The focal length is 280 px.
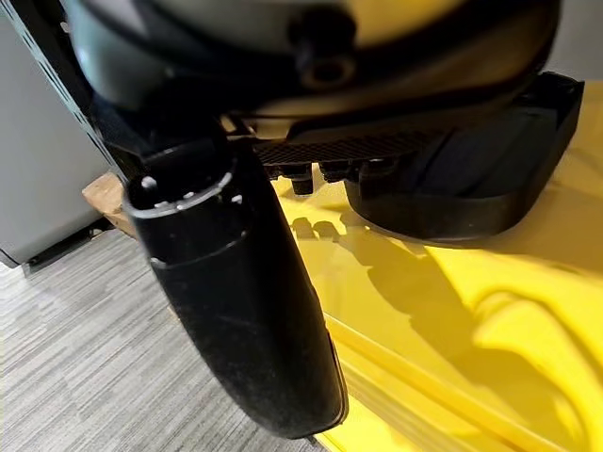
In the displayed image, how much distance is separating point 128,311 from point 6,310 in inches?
33.55

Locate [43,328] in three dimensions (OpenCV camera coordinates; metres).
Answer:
(-1.111, 0.412, 1.222)

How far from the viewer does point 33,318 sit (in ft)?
4.24

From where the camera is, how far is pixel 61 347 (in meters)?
1.09

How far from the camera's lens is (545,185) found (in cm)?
21.7

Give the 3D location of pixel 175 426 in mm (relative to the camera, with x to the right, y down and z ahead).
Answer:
(-330, 513, 752)

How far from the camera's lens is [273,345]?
6.1cm

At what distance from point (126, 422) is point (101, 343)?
0.38 meters

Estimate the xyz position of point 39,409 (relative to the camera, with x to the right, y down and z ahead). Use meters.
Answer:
(-0.845, 0.571, 0.900)

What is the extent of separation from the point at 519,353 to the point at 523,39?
5.39 inches

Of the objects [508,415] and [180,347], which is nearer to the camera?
[508,415]

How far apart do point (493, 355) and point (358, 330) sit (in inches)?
2.57

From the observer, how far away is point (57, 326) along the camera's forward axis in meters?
1.21

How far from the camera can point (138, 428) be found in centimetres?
77.1

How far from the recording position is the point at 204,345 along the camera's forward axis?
2.42 inches

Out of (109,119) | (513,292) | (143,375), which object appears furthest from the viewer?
(143,375)

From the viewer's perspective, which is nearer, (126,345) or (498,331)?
(498,331)

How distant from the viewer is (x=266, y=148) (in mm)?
67

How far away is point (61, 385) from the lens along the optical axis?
95.1cm

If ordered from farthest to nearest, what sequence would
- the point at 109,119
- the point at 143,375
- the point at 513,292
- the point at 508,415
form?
the point at 143,375, the point at 513,292, the point at 508,415, the point at 109,119

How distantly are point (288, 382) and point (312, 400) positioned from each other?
1.0cm

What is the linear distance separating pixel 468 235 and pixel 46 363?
1451 mm

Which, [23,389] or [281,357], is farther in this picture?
[23,389]
